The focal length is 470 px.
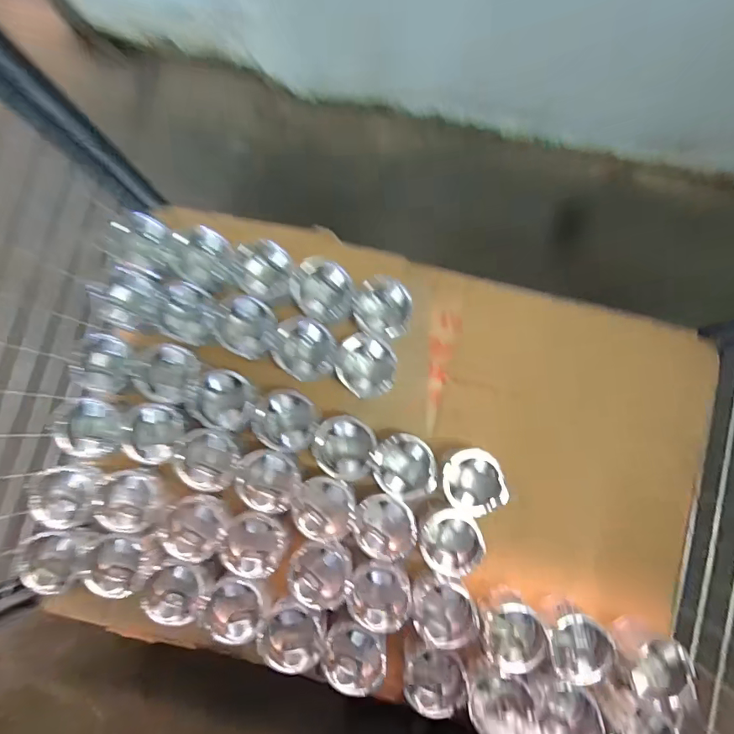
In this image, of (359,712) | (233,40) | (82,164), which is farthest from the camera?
(233,40)

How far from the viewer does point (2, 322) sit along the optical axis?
0.596 meters

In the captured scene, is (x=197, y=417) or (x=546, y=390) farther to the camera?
(x=546, y=390)

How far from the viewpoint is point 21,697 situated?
949mm

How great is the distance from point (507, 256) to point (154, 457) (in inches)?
35.97

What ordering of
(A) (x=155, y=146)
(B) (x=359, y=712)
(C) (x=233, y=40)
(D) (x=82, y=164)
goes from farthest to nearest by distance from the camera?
(A) (x=155, y=146)
(C) (x=233, y=40)
(B) (x=359, y=712)
(D) (x=82, y=164)

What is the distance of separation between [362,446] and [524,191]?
737 millimetres

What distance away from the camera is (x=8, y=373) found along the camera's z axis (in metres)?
0.624

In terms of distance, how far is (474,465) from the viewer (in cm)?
71.6

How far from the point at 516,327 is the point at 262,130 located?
2.383 ft

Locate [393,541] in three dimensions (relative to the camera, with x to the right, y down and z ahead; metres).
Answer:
(0.041, 0.269, 0.731)

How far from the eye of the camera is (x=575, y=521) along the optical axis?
806mm

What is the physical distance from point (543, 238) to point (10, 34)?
1.221 metres

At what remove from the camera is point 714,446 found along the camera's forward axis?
2.502 feet

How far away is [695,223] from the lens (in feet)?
3.366

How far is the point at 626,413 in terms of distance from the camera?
32.51 inches

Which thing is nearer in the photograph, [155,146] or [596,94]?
[596,94]

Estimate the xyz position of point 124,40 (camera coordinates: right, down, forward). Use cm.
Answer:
(-53.2, -71.7, 103.9)

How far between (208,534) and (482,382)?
52.4 centimetres

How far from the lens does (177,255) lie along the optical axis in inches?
29.64

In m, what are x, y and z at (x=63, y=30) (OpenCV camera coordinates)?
(-0.649, -0.719, 1.011)

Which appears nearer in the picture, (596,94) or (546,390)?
(546,390)

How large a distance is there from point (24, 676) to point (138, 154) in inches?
47.13
